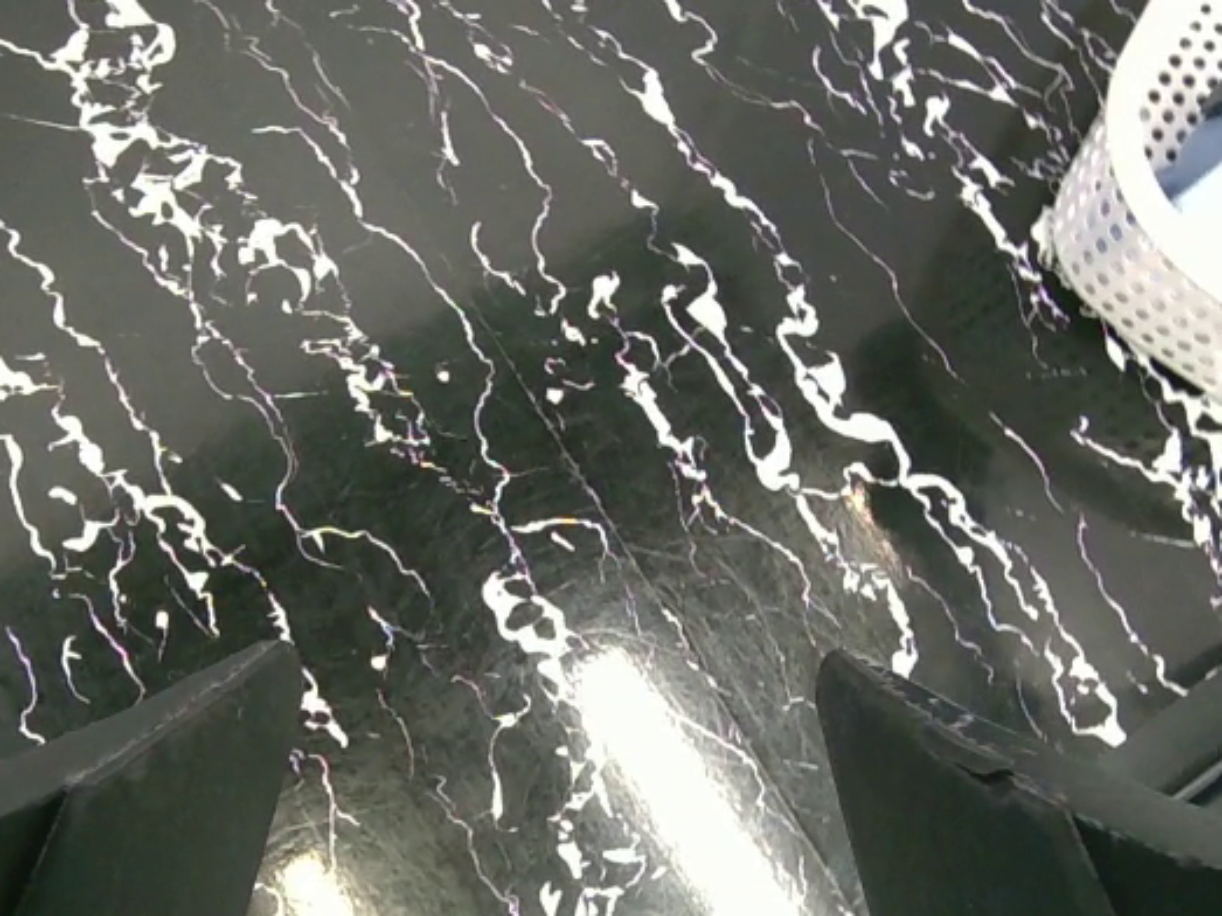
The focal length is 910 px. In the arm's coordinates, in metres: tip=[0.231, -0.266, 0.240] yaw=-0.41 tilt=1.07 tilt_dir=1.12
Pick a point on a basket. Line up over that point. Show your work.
Basket: at (1181, 304)
Going straight down, the gripper lands at: (519, 722)
Error right in the image ≈ 0.263 m
Error up in the image ≈ 0.168 m
Image right, in the arm's axes = (cos(yaw), sin(yaw)) = (cos(-0.41), sin(-0.41)) = (0.917, -0.399)
Image up, in the arm's axes = (-sin(yaw), cos(yaw)) = (0.399, 0.917)
Move = error right × image right + error up × image up = 0.263 × (0.917, -0.399) + 0.168 × (0.399, 0.917) = (0.308, 0.049) m
New position = tip + move = (0.231, -0.266) + (0.308, 0.049) = (0.539, -0.217) m
Length of the move = √(0.308² + 0.049²) = 0.312 m
Lined up before the move (within 0.02 m)? 0.312 ≥ 0.02, so no
